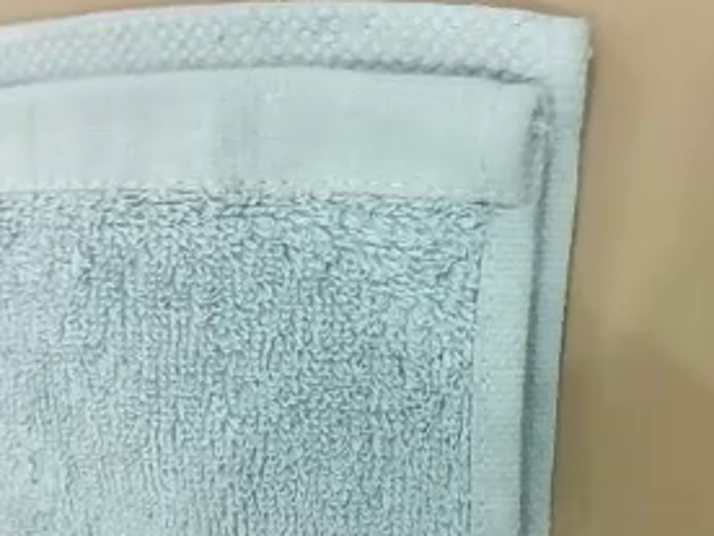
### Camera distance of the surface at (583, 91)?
It's 14.0 cm away.

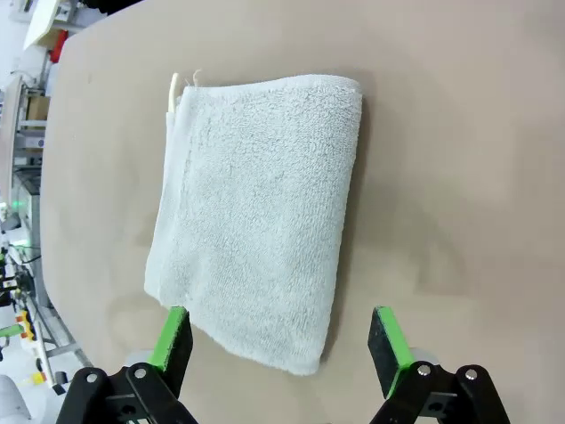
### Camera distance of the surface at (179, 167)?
It's 27.1 cm away.

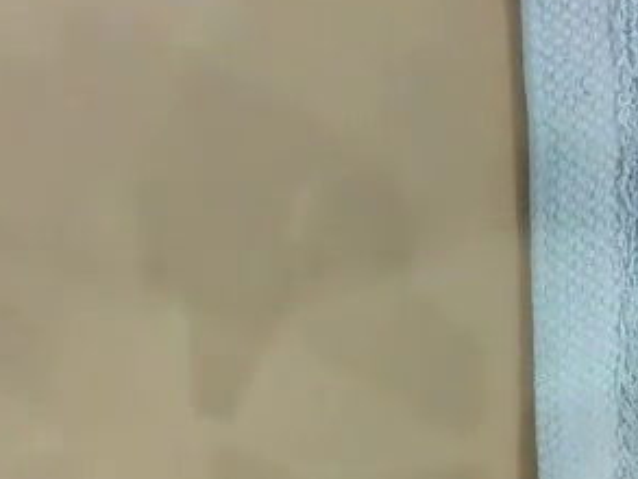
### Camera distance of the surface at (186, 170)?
It's 15.8 cm away.

